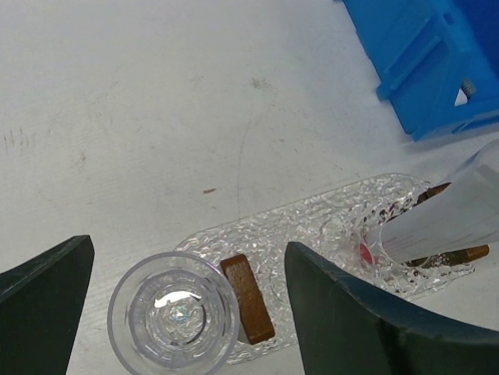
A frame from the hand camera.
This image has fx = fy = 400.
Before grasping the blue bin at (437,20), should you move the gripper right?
yes
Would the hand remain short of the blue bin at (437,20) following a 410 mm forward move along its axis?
no
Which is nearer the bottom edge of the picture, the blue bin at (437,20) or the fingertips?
the fingertips
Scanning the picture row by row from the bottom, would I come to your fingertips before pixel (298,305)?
no
